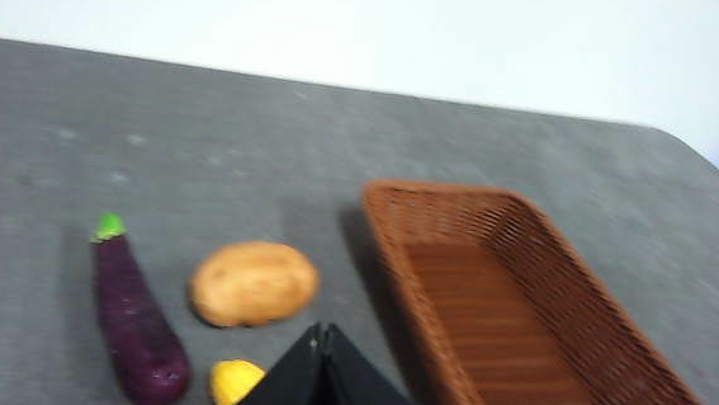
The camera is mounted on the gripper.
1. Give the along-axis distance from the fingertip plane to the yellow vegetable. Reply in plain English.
Ignoring sideways offset, the yellow vegetable is ahead of the fingertips along the tool axis by 7.4 in.
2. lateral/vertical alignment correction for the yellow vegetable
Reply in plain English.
Pointing the fingers straight at the yellow vegetable calls for a shift of 2.2 in left and 5.7 in down.
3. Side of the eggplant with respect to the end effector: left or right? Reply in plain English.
Relative to the gripper, the eggplant is on the left.
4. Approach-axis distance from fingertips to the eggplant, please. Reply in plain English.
To be level with the eggplant, the gripper must still advance 8.1 in.
